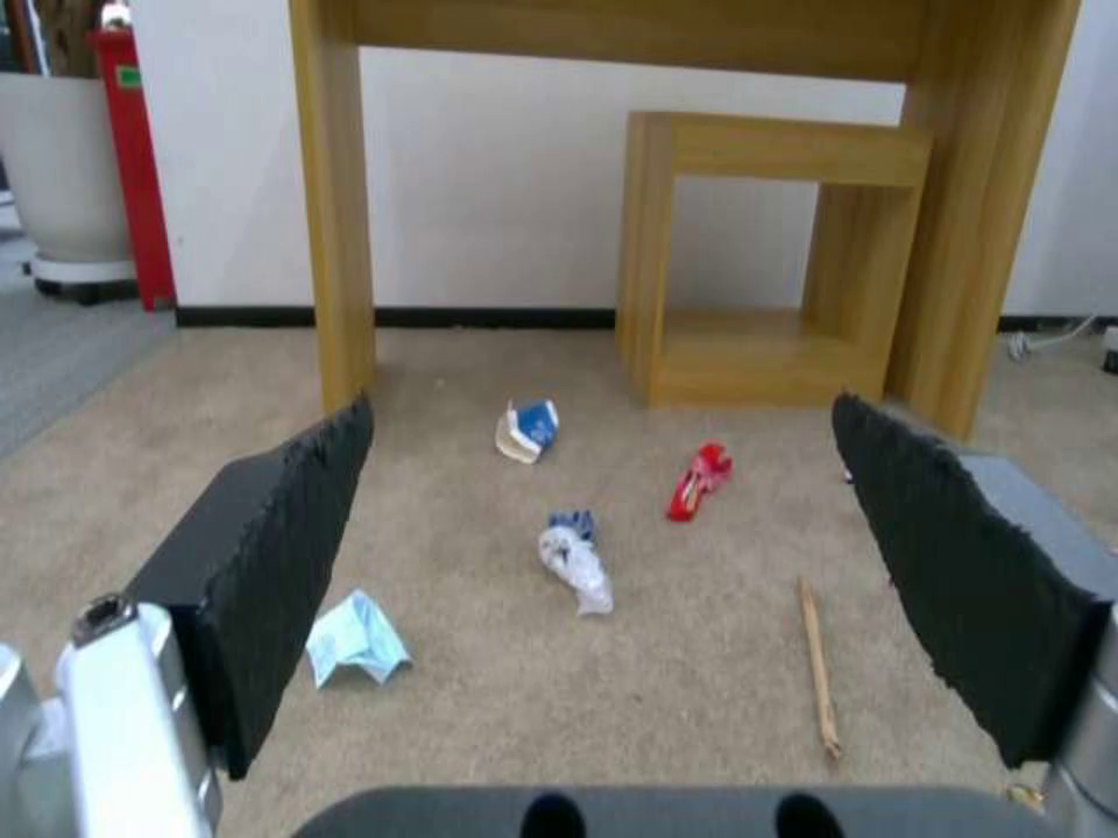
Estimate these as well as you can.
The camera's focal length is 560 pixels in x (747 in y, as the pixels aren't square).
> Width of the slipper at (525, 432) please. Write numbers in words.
eleven centimetres
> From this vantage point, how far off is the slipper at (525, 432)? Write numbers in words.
one hundred five centimetres
